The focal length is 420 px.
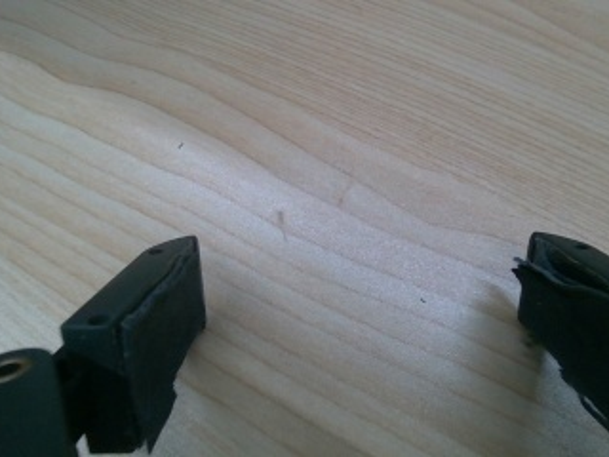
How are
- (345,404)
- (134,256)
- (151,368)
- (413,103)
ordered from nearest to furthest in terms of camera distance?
1. (151,368)
2. (345,404)
3. (134,256)
4. (413,103)

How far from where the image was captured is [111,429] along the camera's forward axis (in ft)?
0.20

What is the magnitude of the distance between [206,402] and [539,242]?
0.08 meters

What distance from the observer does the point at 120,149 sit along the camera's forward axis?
5.16 inches

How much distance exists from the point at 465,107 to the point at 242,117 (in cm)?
7.3

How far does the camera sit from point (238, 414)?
0.09 meters

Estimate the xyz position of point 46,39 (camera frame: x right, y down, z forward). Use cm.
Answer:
(-9.6, -7.1, 15.9)

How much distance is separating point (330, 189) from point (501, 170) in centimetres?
5.2

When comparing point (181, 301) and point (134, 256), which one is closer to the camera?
point (181, 301)

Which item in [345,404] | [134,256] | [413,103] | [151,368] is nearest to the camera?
[151,368]

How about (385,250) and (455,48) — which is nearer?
(385,250)

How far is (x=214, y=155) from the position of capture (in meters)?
0.13

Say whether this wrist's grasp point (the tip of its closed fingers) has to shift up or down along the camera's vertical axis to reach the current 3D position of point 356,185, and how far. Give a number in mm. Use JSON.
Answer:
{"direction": "up", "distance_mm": 19}

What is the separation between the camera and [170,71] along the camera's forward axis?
148 millimetres

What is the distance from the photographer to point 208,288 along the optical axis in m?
0.11

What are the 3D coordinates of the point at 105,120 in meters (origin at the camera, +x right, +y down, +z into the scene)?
(-0.064, -0.035, 0.137)

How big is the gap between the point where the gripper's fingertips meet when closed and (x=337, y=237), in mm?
8

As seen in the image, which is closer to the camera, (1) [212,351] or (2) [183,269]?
(2) [183,269]

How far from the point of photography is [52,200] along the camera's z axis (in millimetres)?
123

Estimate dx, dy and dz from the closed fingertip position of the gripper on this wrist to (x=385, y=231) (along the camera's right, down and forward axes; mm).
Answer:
(7, -6, 1)

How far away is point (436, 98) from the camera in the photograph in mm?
136

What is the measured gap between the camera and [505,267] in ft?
0.34

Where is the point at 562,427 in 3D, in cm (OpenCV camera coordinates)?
(5.6, 4.3, 8.6)

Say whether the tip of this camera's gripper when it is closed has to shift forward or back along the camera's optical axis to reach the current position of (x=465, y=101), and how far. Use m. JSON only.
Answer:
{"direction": "forward", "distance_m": 0.023}

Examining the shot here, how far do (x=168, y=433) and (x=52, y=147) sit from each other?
95mm

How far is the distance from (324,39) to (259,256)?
0.298ft

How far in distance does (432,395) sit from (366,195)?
0.182 ft
